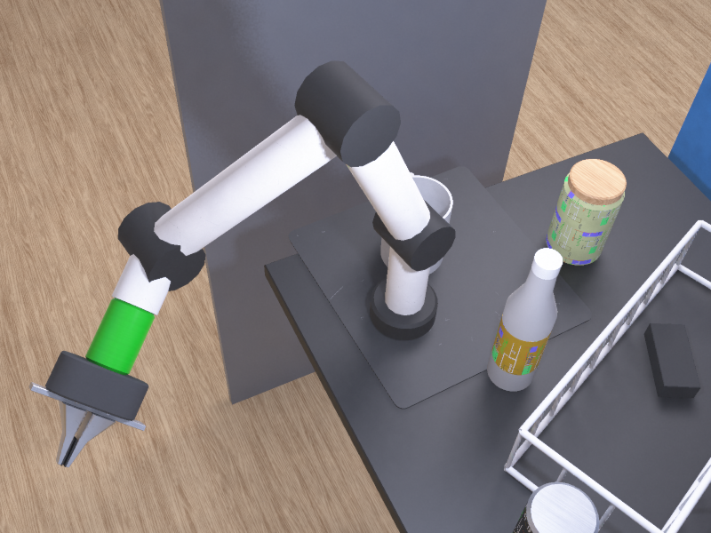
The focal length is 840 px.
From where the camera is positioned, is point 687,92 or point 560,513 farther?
point 687,92

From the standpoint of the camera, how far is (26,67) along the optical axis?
9.261 ft

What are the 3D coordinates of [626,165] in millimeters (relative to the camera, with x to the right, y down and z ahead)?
(426, -159, 1319)

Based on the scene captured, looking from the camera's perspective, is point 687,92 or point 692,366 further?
point 687,92

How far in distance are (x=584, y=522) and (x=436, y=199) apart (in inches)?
18.90

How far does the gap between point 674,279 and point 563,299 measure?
0.557ft

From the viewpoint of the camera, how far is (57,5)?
9.978 feet

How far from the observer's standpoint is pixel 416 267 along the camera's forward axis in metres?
0.976

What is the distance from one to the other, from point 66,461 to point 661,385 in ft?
2.328

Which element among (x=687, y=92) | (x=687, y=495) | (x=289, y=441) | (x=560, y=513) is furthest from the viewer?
(x=687, y=92)

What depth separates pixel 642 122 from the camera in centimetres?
275.4

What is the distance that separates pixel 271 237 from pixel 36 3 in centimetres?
193.2

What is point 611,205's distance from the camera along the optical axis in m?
1.095

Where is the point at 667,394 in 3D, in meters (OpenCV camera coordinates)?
(0.395, 0.162, 1.058)

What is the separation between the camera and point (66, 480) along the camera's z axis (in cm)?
193.1

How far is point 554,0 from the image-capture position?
124.43 inches

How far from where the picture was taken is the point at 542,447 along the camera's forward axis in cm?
90.3
